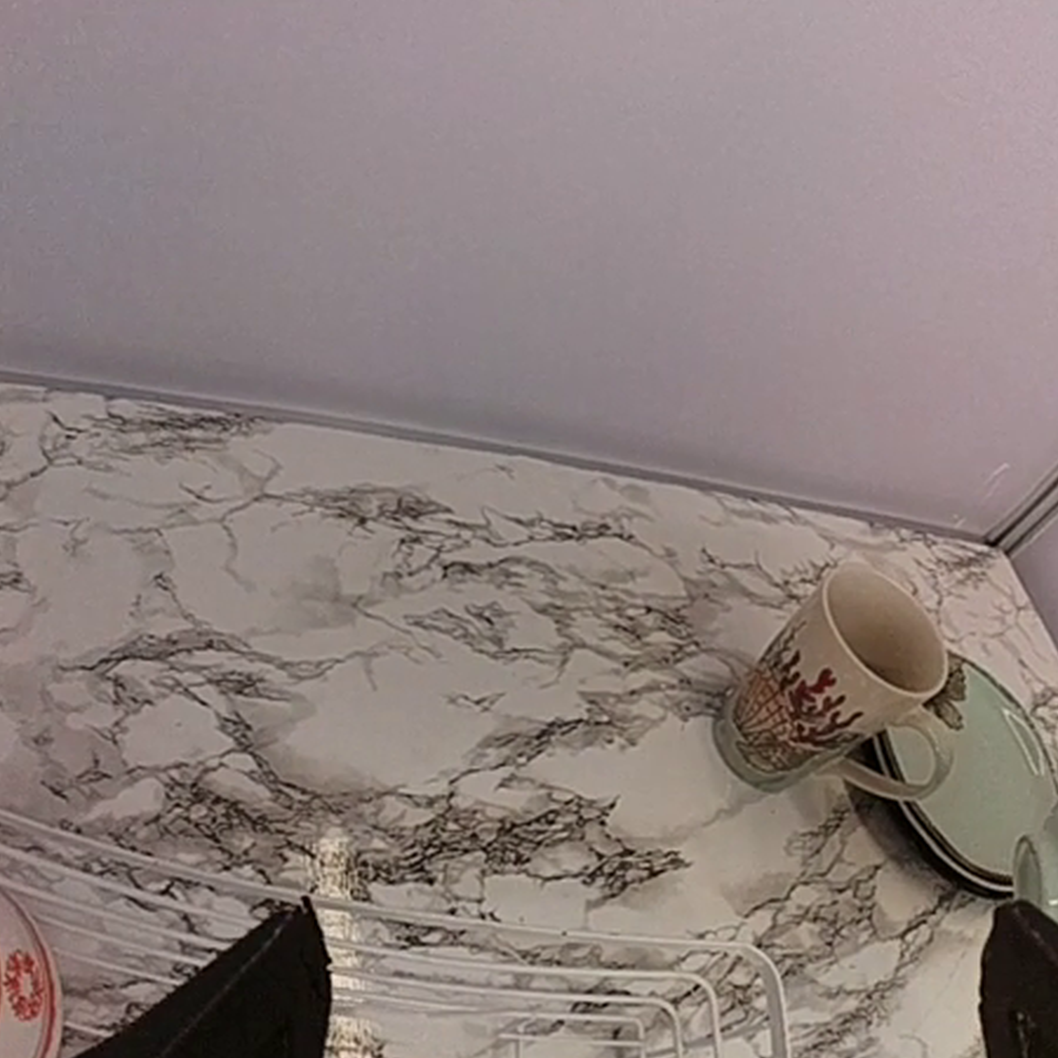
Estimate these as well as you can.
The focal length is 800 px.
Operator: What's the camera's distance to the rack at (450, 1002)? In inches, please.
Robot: 12.8 in.
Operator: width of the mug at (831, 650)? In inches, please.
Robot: 4.8 in.
